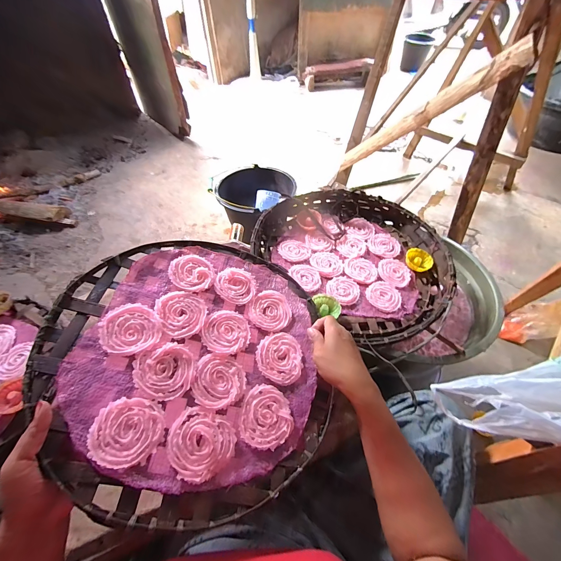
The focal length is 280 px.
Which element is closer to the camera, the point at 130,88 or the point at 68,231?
the point at 68,231

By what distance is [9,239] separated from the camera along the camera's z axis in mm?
1286

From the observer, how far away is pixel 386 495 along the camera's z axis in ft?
1.13

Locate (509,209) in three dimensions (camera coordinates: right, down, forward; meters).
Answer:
(1.096, -0.338, 1.333)

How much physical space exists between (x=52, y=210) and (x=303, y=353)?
1482 mm

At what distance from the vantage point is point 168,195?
1.50m

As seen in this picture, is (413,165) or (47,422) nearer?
(47,422)

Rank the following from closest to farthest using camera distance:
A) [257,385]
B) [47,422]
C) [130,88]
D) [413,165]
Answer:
1. [47,422]
2. [257,385]
3. [413,165]
4. [130,88]

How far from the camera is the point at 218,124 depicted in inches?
81.77

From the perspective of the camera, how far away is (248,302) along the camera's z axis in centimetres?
47.6

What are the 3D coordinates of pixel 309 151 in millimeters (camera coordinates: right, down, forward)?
(188, -824, 1780)

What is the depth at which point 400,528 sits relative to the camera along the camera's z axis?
0.33 meters

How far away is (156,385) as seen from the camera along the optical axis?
35.2cm

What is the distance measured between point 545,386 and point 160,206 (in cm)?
151.7

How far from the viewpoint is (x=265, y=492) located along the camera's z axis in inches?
13.26

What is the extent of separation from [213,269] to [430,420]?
432mm

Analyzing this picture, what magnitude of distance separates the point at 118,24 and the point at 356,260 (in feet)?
7.66

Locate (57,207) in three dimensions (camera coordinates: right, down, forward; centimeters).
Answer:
(-107.5, -35.1, 133.9)

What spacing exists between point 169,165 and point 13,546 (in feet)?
5.83

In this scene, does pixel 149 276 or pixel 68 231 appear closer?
pixel 149 276

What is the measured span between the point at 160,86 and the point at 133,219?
3.081 feet

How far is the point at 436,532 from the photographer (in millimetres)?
316

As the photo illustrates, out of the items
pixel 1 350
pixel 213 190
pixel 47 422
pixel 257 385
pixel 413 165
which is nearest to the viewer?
pixel 47 422
